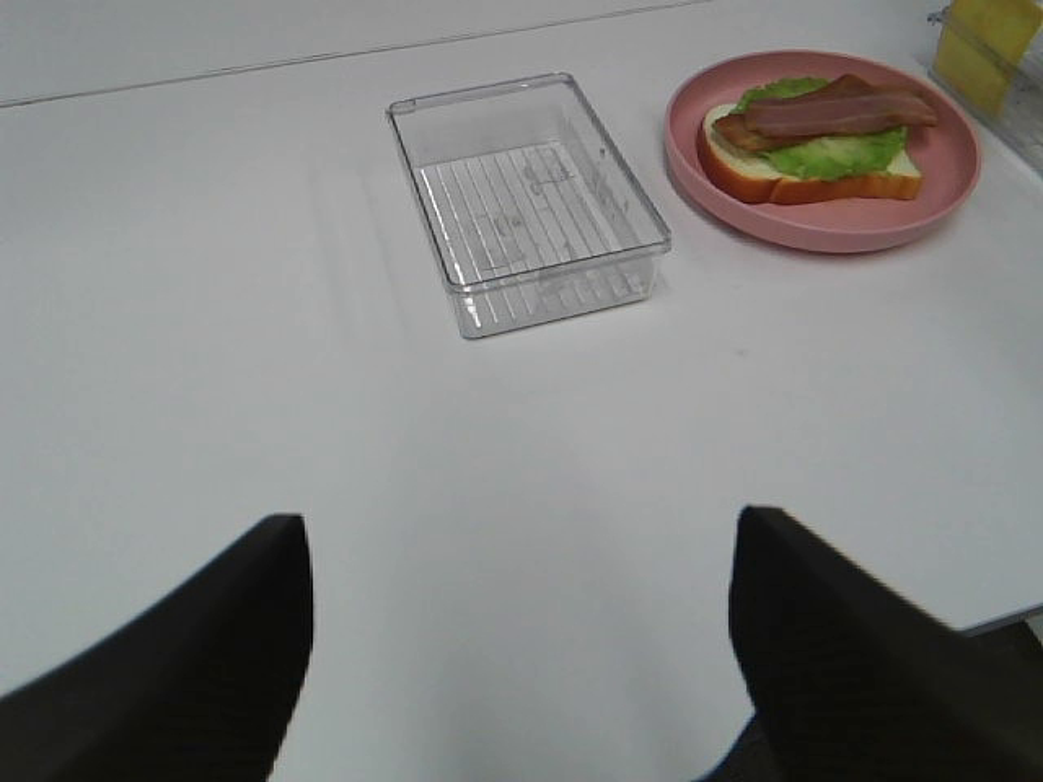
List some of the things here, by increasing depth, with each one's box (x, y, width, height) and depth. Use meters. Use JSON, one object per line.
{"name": "bread slice", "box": [698, 104, 224, 101], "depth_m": 0.533}
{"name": "green lettuce leaf", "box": [732, 77, 176, 104], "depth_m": 0.536}
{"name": "clear plastic basket", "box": [388, 73, 282, 266], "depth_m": 0.546}
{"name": "bacon strip", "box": [743, 77, 194, 61], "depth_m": 0.553}
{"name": "pink plate", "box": [665, 51, 316, 202], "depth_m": 0.556}
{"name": "clear plastic basket", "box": [929, 8, 114, 166], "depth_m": 0.583}

